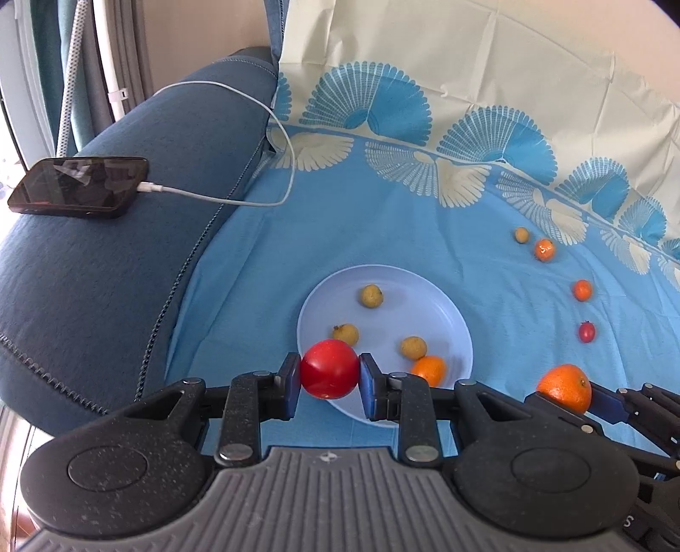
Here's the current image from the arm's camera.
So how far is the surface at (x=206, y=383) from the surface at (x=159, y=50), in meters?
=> About 0.924 m
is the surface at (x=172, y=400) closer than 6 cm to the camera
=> No
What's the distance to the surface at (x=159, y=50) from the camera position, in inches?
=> About 24.5 in
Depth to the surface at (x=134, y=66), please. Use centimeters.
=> About 59.7 cm
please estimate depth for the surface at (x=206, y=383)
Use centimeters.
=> About 29.2 cm
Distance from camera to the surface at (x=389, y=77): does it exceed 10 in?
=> Yes
